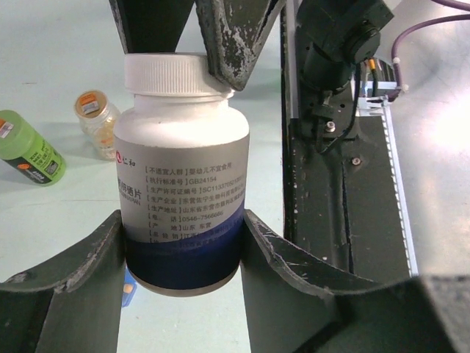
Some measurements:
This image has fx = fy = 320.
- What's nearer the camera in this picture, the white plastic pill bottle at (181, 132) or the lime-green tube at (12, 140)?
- the white plastic pill bottle
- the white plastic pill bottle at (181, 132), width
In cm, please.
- 4.6cm
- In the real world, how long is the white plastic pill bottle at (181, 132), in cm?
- 8.5cm
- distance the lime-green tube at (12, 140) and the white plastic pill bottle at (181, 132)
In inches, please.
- 11.8in
